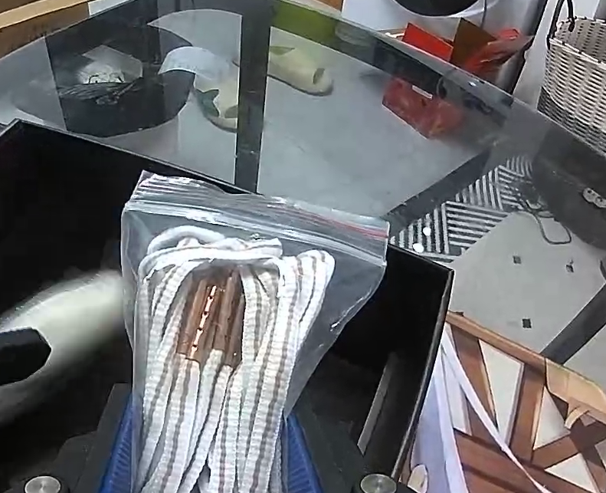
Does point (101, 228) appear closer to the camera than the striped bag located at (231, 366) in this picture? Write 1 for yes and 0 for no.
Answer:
0
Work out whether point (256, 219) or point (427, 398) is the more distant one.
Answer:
Point (427, 398).
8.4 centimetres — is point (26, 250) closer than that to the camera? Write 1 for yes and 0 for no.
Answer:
0
